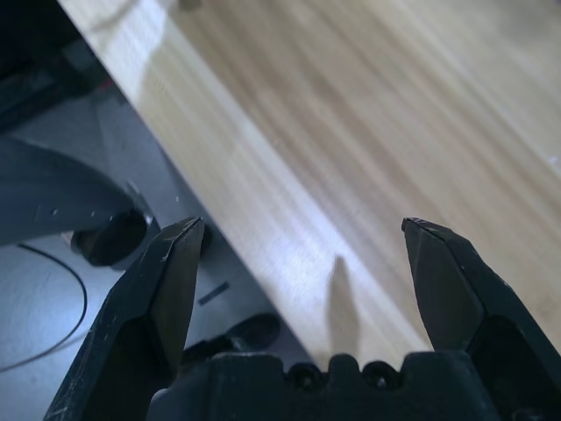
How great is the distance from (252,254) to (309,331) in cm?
5.0

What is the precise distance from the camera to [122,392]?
71 millimetres

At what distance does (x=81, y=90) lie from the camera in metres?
0.839

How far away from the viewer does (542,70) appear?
226 mm

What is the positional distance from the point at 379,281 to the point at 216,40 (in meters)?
0.179

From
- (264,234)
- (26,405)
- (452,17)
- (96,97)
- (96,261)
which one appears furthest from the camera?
(96,97)

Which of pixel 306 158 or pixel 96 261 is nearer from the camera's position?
pixel 306 158

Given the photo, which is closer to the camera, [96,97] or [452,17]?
[452,17]

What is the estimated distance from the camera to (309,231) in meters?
0.192

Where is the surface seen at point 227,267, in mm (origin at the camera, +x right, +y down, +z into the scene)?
(-109, 128, 748)

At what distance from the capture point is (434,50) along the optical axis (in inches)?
8.93

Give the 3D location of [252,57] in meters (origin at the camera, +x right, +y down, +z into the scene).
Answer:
(-0.016, -0.096, 0.220)

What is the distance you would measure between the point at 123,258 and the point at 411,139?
40.9 cm

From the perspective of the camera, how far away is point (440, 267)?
0.101 meters

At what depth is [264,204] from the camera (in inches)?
7.67

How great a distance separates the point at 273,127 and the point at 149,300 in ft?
0.485

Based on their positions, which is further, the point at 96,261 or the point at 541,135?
the point at 96,261

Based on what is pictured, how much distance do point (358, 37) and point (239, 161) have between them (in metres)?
0.117

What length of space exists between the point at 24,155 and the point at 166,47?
0.602ft

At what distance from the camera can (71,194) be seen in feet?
1.111

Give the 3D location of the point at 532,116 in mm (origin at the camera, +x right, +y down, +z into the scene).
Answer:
(160, -58, 217)

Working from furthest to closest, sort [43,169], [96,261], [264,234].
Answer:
[96,261] > [43,169] > [264,234]

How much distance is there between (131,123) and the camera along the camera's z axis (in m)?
0.830
